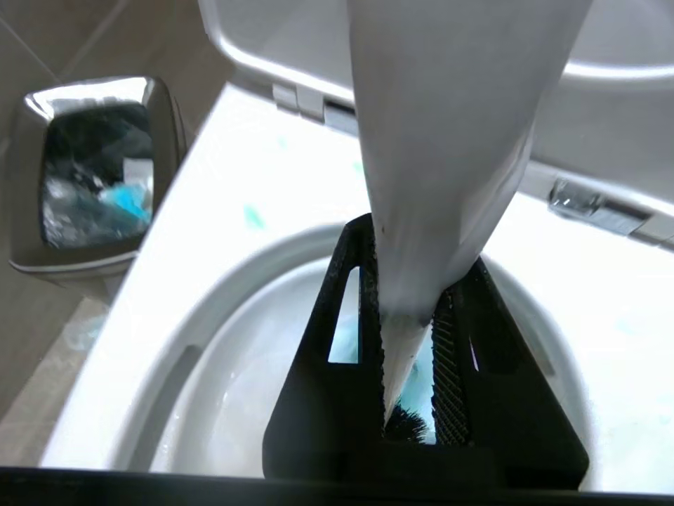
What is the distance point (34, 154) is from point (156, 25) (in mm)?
271

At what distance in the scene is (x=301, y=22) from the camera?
0.270 metres

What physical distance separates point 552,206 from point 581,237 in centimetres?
3.0

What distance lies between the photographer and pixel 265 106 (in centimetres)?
34.9

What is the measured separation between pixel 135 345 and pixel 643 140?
33.1 centimetres

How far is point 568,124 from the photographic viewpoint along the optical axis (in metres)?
0.251

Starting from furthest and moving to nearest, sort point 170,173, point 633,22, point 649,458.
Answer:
point 170,173
point 649,458
point 633,22

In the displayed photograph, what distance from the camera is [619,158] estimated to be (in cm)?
25.8

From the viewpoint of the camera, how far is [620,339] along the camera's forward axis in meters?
0.290

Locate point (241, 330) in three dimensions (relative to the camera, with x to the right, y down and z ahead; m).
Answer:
(-0.077, 0.063, 0.371)

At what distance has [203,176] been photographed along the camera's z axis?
33.5 centimetres

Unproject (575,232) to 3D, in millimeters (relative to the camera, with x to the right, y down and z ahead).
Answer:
(169, -14, 311)

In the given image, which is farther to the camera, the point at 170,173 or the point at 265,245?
the point at 170,173

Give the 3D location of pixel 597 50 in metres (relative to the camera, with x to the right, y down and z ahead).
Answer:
(0.131, -0.101, 0.219)

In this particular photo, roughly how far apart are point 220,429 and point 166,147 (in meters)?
0.297

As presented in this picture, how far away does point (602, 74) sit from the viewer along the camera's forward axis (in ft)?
0.710

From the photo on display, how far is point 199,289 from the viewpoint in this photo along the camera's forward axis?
0.311m

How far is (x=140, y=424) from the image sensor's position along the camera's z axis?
11.85 inches

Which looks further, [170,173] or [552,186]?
[170,173]

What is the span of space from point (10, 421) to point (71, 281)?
0.382 m

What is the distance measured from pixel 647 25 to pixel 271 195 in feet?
0.789

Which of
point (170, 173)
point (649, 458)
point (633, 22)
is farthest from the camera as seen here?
point (170, 173)

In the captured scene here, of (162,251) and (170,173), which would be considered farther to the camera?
(170,173)
